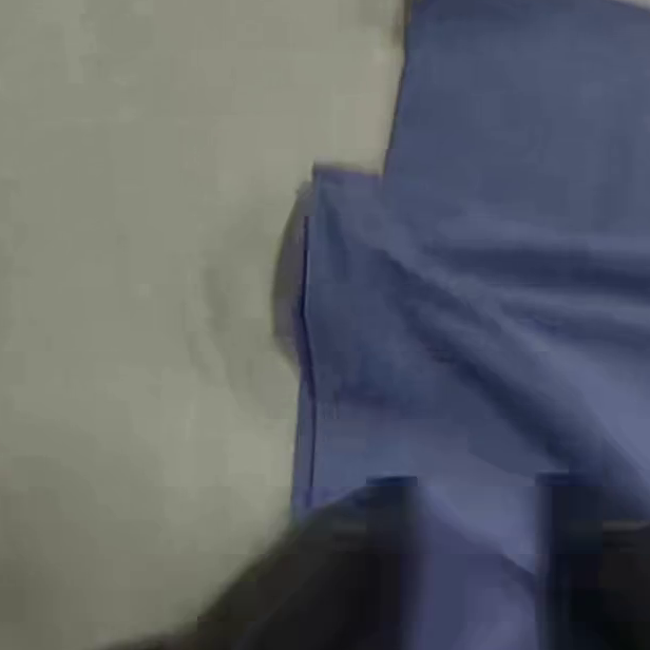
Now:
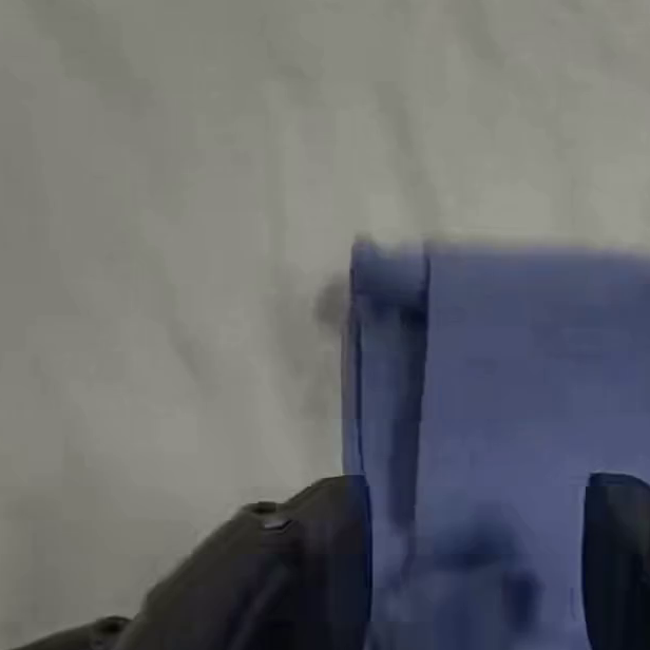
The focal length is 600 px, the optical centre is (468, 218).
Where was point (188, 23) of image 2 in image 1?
[80, 232]
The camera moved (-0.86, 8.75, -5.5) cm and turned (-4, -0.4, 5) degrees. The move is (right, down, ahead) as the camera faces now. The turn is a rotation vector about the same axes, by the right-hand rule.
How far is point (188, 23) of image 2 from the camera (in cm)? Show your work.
Match in image 1: (80, 232)
Lens distortion: too large to triangulate
Depth ≈ 23.2 cm
